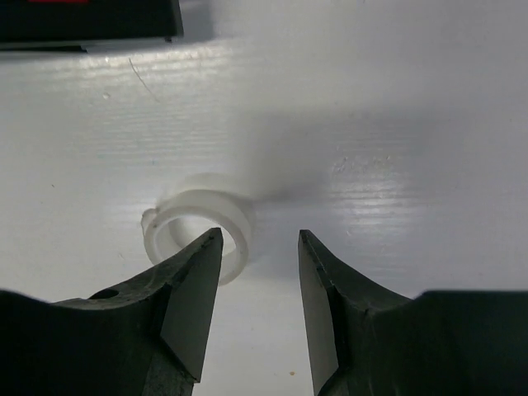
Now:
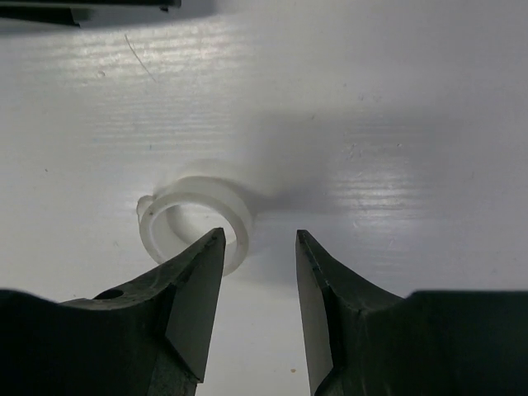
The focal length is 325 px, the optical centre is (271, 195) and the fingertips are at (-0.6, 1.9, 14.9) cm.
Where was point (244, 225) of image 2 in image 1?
[244, 236]
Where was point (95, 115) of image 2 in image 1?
[100, 133]
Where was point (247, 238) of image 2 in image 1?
[247, 248]
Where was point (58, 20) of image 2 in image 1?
[67, 47]
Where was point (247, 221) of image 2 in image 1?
[247, 232]
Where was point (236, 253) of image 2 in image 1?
[236, 262]
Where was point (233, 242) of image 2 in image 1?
[233, 251]
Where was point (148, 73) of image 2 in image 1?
[151, 93]
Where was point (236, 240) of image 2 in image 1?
[236, 249]
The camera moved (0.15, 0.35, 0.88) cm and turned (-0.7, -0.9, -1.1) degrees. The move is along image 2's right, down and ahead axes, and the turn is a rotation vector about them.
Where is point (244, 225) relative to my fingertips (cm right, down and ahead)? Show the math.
Match in image 1: (244, 236)
Lens distortion: small
Corrected for the turn = (244, 236) rotated by (0.7, 0.9, 1.1) degrees = (248, 231)
Shift in y = 231 − 225 = 6 px, too small to triangulate
Depth by eye ≈ 15.6 cm
Right of the camera = (x − centre x) × depth / focal length = (244 − 271) × 15.6 / 325 = -1.3 cm
Down from the camera = (y − centre y) × depth / focal length = (225 − 195) × 15.6 / 325 = 1.4 cm
Offset = (right, down, depth) − fingertips = (-1.3, 1.4, 15.6) − (-0.6, 1.9, 14.9) = (-0.7, -0.5, 0.7) cm
If I closed now, would that point be between the fingertips? maybe
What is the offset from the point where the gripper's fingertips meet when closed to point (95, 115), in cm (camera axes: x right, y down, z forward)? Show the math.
Match in image 1: (100, 133)
Lens distortion: small
Corrected for the turn = (100, 133) rotated by (0.7, 0.9, 1.1) degrees = (107, 126)
Shift in x = 107 − 95 = 12 px
Pixels from centre = 107 − 271 = -164 px
Depth = (focal length × move right − pixels from centre × move ahead) / shift = (325 × 0.15 − (-164) × 0.88) / 12 = (48.75 − (-144.32)) / 12 = 193.07 / 12 = 16.1 cm
Right of the camera = (x − centre x) × depth / focal length = (95 − 271) × 16.1 / 325 = -8.7 cm
Down from the camera = (y − centre y) × depth / focal length = (115 − 195) × 16.1 / 325 = -4.0 cm
Offset = (right, down, depth) − fingertips = (-8.7, -4.0, 16.1) − (-0.6, 1.9, 14.9) = (-8.1, -5.9, 1.2) cm
If I closed now, would that point be between the fingertips? no
